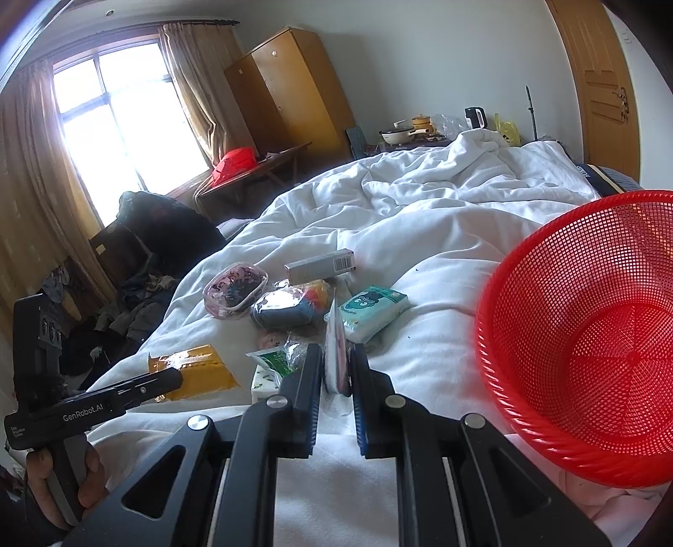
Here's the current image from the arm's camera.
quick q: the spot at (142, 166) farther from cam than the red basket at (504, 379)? yes
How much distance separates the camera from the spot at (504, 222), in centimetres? 30.6 centimetres, roughly.
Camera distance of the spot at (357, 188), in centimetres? The camera is 75.1 centimetres from the spot at (357, 188).
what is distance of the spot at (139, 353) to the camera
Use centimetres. About 26.3 centimetres from the camera.
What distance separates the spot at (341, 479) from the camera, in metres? Around 0.115 metres.
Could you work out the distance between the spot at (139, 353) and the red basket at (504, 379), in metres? My estimate is 0.394 metres.
